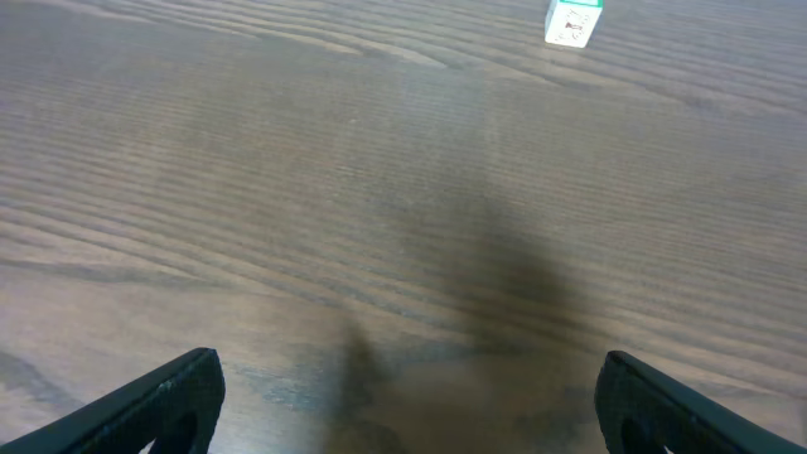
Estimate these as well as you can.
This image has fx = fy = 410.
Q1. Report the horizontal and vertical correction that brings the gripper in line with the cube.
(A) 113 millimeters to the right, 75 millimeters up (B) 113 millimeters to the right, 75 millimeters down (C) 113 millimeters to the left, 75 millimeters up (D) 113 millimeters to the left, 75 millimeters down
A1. (A)

